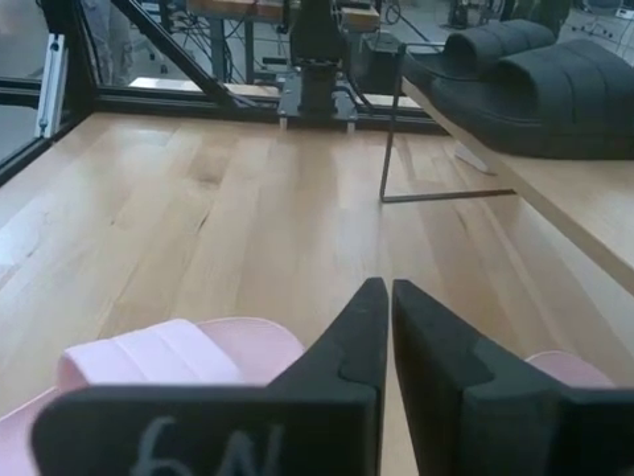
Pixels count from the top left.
<question>What is the distance between the camera and the point at (476, 163)?</question>
<answer>The range from the camera to the point at (476, 163) is 610 millimeters.</answer>
<question>Please compute the straight-line distance between the point at (324, 263) and the point at (192, 224).</question>
<answer>The straight-line distance between the point at (324, 263) and the point at (192, 224) is 150 millimeters.</answer>
<question>What is the depth value of the point at (223, 337)?</question>
<answer>Looking through the camera, the point at (223, 337) is about 313 millimeters away.</answer>
<question>Find the distance between the point at (262, 183) and the camera.</question>
<answer>The depth of the point at (262, 183) is 546 millimeters.</answer>
<question>Quick one: depth of the point at (324, 263)?</question>
<answer>From where the picture was taken, the point at (324, 263) is about 423 millimeters away.</answer>
<question>Depth reading at the point at (192, 224)?</question>
<answer>The distance between the lens and the point at (192, 224) is 465 millimeters.</answer>
